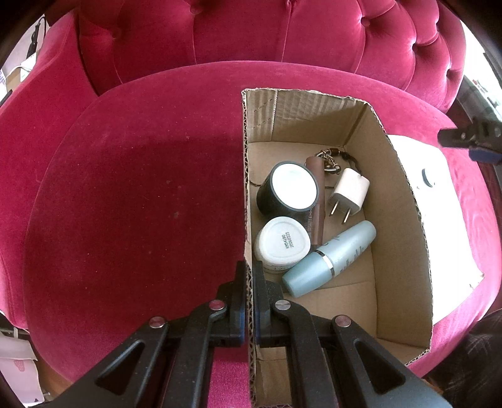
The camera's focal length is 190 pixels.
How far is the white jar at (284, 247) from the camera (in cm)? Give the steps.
Physical span: about 3.2 cm
Opposite edges: (265, 224), (297, 263)
Span in pixels = sqrt((297 - 265)^2 + (263 - 224)^2) = 50 px
Depth = focal length * physical span / span in pixels = 190 * 3.2 / 50 = 12.2 cm
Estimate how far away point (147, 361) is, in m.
0.045
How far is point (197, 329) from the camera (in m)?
0.062
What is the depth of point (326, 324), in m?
0.067
